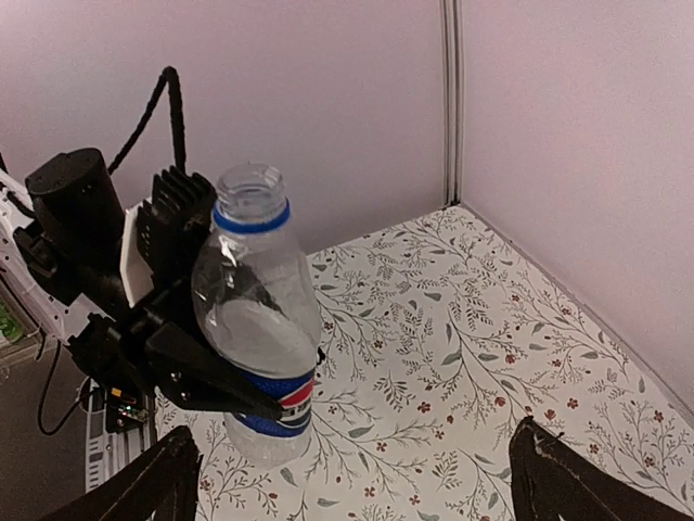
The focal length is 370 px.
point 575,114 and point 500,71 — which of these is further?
point 500,71

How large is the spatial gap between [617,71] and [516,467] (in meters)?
0.52

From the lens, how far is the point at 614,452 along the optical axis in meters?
0.35

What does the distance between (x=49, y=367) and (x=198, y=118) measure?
58.3 cm

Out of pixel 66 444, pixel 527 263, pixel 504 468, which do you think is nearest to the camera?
pixel 504 468

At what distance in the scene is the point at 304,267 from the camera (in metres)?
0.16

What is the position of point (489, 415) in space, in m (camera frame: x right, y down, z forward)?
(0.187, 0.207, 0.437)

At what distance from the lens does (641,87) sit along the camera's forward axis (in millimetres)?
336

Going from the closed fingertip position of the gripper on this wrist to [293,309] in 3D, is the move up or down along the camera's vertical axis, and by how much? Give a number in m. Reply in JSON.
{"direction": "up", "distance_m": 0.030}

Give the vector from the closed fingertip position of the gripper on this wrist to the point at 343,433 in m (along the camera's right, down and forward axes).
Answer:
(-0.008, 0.177, 0.355)

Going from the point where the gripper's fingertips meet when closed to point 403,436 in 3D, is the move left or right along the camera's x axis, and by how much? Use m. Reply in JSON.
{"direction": "right", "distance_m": 0.070}

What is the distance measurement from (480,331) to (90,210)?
53.0cm

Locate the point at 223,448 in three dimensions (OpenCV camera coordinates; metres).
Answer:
(-0.170, 0.260, 0.441)

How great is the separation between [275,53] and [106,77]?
0.29 meters

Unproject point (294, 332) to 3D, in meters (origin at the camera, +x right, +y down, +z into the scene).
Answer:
(-0.024, 0.033, 0.161)

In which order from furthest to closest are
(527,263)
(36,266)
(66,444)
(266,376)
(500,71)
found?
(527,263)
(500,71)
(66,444)
(36,266)
(266,376)

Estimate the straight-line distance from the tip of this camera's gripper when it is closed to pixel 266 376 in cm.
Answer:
8.7

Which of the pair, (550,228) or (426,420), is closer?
(426,420)

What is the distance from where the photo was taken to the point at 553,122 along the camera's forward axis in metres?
0.51

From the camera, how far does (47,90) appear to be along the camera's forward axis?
1.373ft

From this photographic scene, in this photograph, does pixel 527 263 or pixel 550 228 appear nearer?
pixel 550 228

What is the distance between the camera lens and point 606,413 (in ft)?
1.30

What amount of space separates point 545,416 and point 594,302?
9.36 inches

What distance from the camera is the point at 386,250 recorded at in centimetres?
72.9

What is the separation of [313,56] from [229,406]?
0.58m

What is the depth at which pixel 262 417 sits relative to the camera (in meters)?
0.18

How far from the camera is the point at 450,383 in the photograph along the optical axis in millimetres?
485
